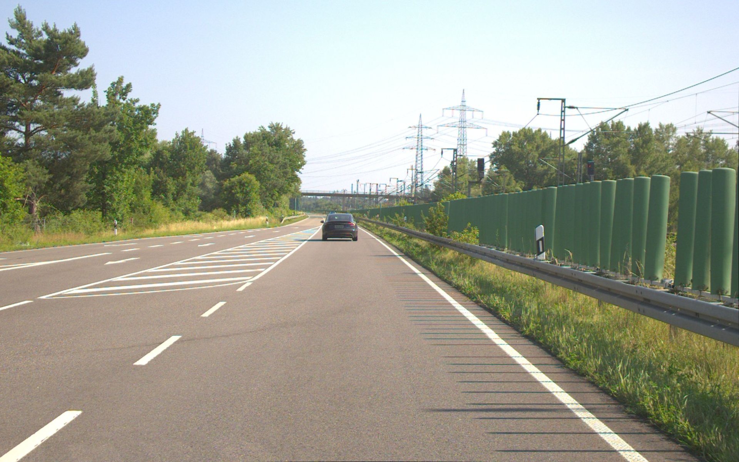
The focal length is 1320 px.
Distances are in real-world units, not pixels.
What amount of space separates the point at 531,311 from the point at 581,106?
188 ft

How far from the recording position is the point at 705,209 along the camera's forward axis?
1366 cm

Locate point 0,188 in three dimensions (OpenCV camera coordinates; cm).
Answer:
(-1599, -164, 5759)

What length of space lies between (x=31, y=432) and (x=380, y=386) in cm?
347

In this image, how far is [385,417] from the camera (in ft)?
32.2

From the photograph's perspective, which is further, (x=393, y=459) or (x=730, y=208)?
(x=730, y=208)

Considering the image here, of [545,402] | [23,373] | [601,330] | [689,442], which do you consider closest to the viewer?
[689,442]

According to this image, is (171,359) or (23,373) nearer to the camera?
(23,373)

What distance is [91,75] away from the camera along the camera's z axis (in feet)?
230

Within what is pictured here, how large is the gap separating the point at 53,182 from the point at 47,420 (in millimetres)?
62663

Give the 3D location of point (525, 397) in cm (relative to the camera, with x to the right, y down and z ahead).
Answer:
(132, 141, 1095)

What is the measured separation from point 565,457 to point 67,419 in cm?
363

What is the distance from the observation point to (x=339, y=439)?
8890mm

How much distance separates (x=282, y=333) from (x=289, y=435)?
7299mm

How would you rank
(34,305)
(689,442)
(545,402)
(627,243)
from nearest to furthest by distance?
(689,442)
(545,402)
(627,243)
(34,305)

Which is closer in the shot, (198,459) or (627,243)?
(198,459)

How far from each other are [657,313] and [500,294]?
28.7 feet

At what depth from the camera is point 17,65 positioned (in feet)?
218

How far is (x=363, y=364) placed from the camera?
13.1 metres

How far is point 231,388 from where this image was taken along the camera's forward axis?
11465 mm

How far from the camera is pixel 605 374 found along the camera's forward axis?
39.3 ft

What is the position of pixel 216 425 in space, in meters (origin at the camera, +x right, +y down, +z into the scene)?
(-1.07, 1.41, 9.39)

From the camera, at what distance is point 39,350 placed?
566 inches
